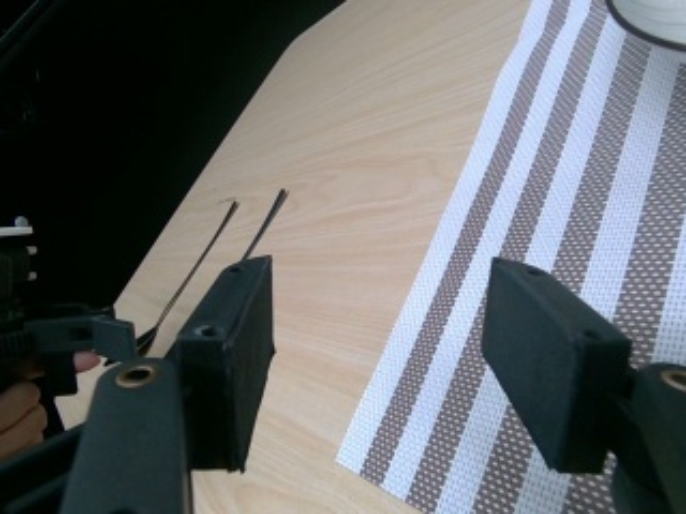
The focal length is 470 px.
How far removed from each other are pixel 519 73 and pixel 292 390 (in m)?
0.190

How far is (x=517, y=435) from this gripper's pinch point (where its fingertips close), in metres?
0.064

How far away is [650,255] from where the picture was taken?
0.134 meters

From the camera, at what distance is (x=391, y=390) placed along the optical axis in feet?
0.572

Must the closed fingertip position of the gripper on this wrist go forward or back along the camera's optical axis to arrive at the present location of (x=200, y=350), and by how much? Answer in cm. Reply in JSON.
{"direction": "back", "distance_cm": 4.2}

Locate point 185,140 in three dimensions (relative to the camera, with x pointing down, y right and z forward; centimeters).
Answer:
(-30.8, -41.6, 121.7)

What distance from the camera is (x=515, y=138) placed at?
206 millimetres

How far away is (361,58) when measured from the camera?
0.427 m

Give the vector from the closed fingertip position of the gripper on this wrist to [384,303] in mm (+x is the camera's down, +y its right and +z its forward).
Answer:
(14, 12, 94)

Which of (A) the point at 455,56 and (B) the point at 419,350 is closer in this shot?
(B) the point at 419,350

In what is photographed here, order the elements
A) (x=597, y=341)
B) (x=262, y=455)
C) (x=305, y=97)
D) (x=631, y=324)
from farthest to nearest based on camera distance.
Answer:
(x=305, y=97) → (x=262, y=455) → (x=631, y=324) → (x=597, y=341)

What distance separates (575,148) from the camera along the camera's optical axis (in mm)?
177

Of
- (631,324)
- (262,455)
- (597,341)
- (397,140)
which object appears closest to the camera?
(597,341)

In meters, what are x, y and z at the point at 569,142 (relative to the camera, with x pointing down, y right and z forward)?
(-0.045, 0.088, 0.182)

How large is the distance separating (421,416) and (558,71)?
164 millimetres

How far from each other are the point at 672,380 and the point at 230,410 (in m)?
0.064

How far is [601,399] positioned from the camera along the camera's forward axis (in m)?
0.068

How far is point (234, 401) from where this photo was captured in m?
0.073

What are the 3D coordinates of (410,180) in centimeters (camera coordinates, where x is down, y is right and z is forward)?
(-4.0, 3.6, 24.8)

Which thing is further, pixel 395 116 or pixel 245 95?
pixel 245 95

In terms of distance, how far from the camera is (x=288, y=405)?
213 millimetres

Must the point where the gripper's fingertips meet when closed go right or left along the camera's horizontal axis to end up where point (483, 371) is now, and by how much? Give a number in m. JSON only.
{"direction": "right", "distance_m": 0.039}

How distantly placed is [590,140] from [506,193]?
1.38 inches

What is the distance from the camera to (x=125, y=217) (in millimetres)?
1148

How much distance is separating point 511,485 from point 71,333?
25.8cm

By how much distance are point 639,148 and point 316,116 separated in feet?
1.003
